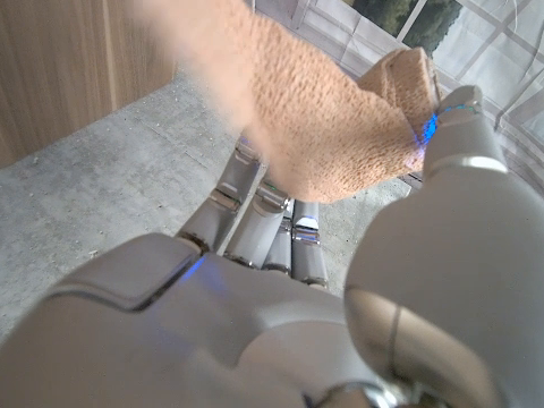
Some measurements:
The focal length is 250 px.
distance from camera to the surface at <239, 177>:
12.3 cm
proximity winner the surface at <356, 231> vs the surface at <433, 23>:
the surface at <433, 23>
camera-nearest of the surface at <101, 86> and the surface at <484, 141>:
the surface at <484, 141>
the surface at <101, 86> / the surface at <99, 86> distance:
0.6 cm
